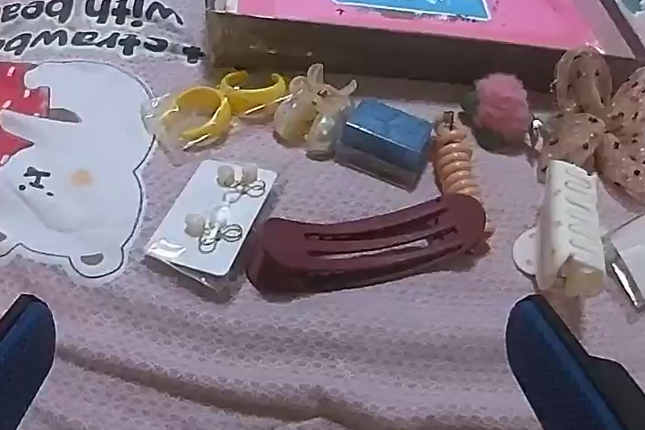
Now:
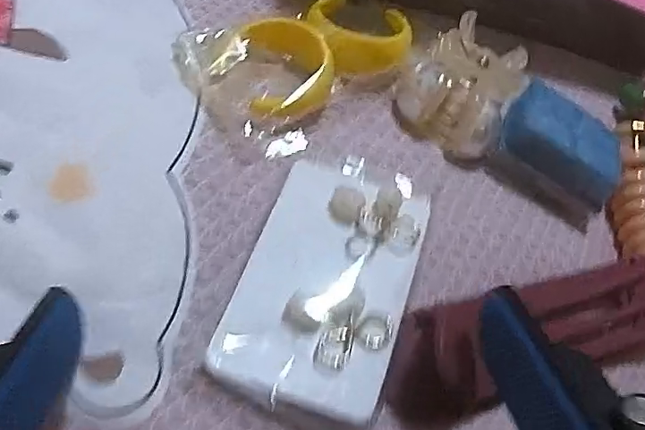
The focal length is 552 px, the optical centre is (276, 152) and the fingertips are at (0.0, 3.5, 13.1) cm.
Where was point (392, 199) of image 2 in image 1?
[249, 171]
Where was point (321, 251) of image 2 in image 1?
[211, 200]
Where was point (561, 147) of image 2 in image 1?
[378, 136]
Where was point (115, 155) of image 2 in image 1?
[106, 164]
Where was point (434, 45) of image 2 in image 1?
[293, 88]
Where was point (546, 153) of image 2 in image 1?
[370, 141]
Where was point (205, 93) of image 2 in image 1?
[157, 132]
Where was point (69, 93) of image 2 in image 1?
[81, 137]
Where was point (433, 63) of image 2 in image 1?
[290, 98]
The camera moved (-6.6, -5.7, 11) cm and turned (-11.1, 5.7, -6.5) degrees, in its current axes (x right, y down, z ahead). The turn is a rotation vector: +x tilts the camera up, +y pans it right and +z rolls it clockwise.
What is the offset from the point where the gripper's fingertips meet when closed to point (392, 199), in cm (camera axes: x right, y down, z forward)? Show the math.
Same point in image 1: (249, 171)
Lens distortion: small
Corrected for the turn = (249, 171) rotated by (11.1, -5.7, 6.5) degrees = (197, 57)
Disparity in x = 197 - 392 = -195 px
Pixels from centre = 197 - 276 = -79 px
Depth = (focal length * move right - pixels from centre * move ahead) / disparity = (552 * (-6.6) - (-79) * 11) / (-195) = (-3643.2 - (-869)) / (-195) = -2774.2 / (-195) = 14.2 cm
Right of the camera = (x - centre x) * depth / focal length = (392 - 276) * 14.2 / 552 = 3.0 cm
Down from the camera = (y - centre y) * depth / focal length = (199 - 152) * 14.2 / 552 = 1.2 cm
Offset = (right, down, depth) - fingertips = (3.0, 1.2, 14.2) - (0.0, 3.5, 13.1) = (3.0, -2.3, 1.1) cm
Would the fingertips close on that exact spot? no
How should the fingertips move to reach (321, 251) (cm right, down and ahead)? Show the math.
Same point in image 1: (211, 200)
Lens distortion: small
Corrected for the turn = (211, 200) rotated by (11.1, -5.7, 6.5) degrees = (155, 82)
Disparity in y = 82 - 251 = -169 px
Pixels from centre = 82 - 152 = -70 px
Depth = (focal length * move down - pixels from centre * move ahead) / disparity = (552 * (-5.7) - (-70) * 11) / (-169) = (-3146.4 - (-770)) / (-169) = -2376.4 / (-169) = 14.1 cm
Right of the camera = (x - centre x) * depth / focal length = (321 - 276) * 14.1 / 552 = 1.1 cm
Down from the camera = (y - centre y) * depth / focal length = (251 - 152) * 14.1 / 552 = 2.5 cm
Offset = (right, down, depth) - fingertips = (1.1, 2.5, 14.1) - (0.0, 3.5, 13.1) = (1.1, -1.0, 1.0) cm
Would the fingertips close on that exact spot? maybe
